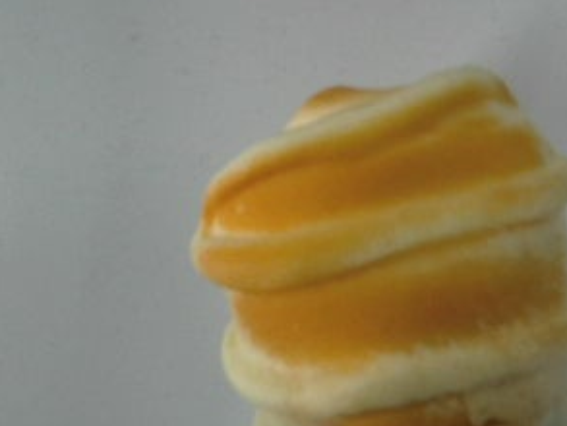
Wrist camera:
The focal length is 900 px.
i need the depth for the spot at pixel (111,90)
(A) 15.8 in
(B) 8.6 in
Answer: B
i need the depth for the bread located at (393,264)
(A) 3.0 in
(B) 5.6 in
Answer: B
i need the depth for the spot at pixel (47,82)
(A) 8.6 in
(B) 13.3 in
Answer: A
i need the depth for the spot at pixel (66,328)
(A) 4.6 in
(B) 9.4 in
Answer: B
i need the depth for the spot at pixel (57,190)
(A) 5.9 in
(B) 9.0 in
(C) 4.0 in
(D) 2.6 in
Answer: B
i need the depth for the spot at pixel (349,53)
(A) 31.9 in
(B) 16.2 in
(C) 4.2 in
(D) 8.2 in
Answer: D
